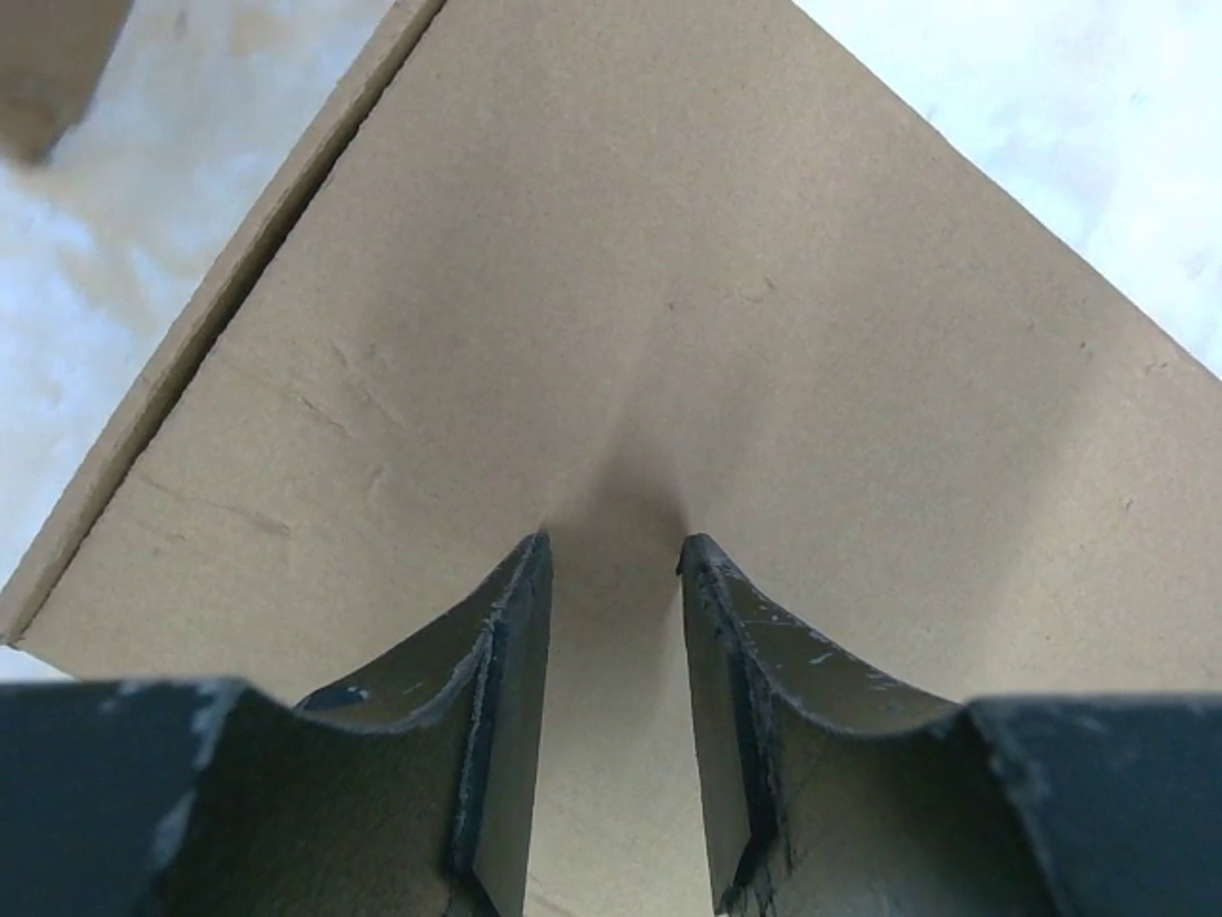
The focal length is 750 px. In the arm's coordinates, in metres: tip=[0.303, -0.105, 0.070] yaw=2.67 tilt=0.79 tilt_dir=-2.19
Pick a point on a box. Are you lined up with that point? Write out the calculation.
Box: pixel (621, 276)
Where the gripper would land, going straight down: (618, 543)
Gap right in the picture ≈ 0.001 m
Gap up in the picture ≈ 0.057 m
Picture right, in the arm's axes = (cos(yaw), sin(yaw)) = (cos(2.67), sin(2.67)) = (-0.891, 0.454)
Picture up, in the arm's axes = (-sin(yaw), cos(yaw)) = (-0.454, -0.891)
Move = gap right × picture right + gap up × picture up = 0.001 × (-0.891, 0.454) + 0.057 × (-0.454, -0.891) = (-0.027, -0.050) m
Target = tip + move = (0.303, -0.105) + (-0.027, -0.050) = (0.276, -0.155) m
Length of the move = √((-0.027)² + (-0.050)²) = 0.057 m
Lined up (within 0.02 m)? 0.057 ≥ 0.02, so no
